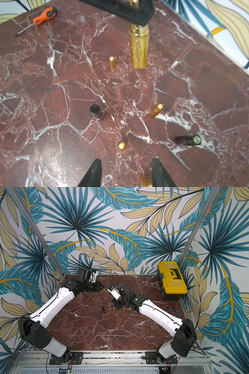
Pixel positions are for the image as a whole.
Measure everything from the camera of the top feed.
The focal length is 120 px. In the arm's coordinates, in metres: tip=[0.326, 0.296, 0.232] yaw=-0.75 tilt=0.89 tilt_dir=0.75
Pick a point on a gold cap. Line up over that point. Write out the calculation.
Gold cap: pixel (147, 184)
Where the gripper would land: (118, 158)
Error right in the image ≈ 0.051 m
Error up in the image ≈ -0.037 m
Image right, in the arm's axes = (cos(yaw), sin(yaw)) = (cos(-0.75), sin(-0.75)) = (0.732, -0.682)
Image up, in the arm's axes = (-sin(yaw), cos(yaw)) = (0.682, 0.732)
Move = error right × image right + error up × image up = 0.051 × (0.732, -0.682) + (-0.037) × (0.682, 0.732) = (0.012, -0.062) m
New position = tip + move = (0.326, 0.296) + (0.012, -0.062) = (0.338, 0.234) m
Distance to move = √(0.012² + (-0.062)²) = 0.063 m
Already lined up (within 0.02 m)? 0.063 ≥ 0.02, so no
